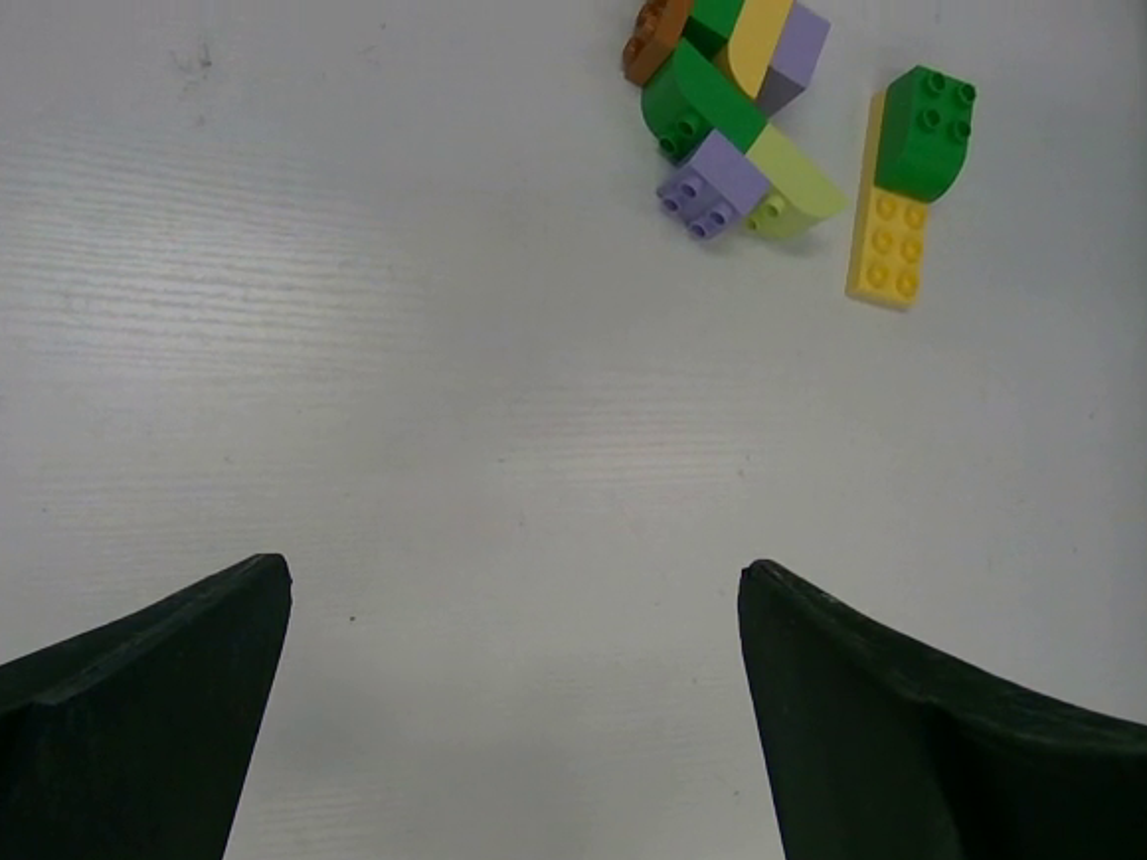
I need the width of the green brick at (x=928, y=113). Answer in cm. Digits only. 3.5
How much distance separates the camera from the green brick at (x=928, y=113) (cm)? Digits only. 32.7
